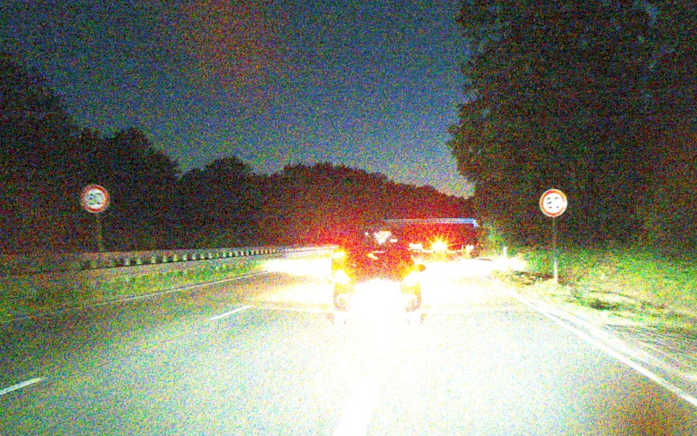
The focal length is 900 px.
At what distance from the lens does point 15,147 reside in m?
82.6

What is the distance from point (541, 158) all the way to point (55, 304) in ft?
102

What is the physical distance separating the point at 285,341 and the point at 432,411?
6.11 m

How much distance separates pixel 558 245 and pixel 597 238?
1013 centimetres

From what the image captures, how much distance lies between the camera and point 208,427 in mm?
7616

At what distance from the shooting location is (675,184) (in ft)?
93.7

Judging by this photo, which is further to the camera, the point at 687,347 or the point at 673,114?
the point at 673,114

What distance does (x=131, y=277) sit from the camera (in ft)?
88.2

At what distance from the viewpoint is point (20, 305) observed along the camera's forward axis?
19.5m

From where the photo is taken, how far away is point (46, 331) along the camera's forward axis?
618 inches

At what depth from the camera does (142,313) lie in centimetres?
1976

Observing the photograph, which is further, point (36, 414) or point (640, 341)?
point (640, 341)

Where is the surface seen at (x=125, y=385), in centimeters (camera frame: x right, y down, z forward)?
(-240, 172, 984)

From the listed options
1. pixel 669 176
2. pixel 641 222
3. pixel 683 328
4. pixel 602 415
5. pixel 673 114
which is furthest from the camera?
pixel 673 114

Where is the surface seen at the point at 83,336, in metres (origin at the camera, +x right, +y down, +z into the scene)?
(-4.29, 1.84, 14.93)

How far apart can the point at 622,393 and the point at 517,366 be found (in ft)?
7.45

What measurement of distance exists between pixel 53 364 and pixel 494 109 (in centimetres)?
3056

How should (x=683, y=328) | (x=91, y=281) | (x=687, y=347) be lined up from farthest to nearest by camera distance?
(x=91, y=281) → (x=683, y=328) → (x=687, y=347)

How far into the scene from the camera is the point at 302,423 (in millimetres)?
7762

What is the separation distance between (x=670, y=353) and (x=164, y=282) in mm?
20655

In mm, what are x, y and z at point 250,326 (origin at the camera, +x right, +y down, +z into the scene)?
(-1822, 1928, 16923)

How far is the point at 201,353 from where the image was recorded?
1263cm

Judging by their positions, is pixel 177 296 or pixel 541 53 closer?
pixel 177 296
